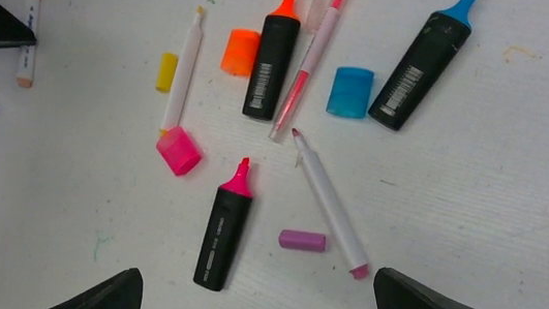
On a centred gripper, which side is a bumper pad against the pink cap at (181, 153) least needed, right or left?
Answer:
right
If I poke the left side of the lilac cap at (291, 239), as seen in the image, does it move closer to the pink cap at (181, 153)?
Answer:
no
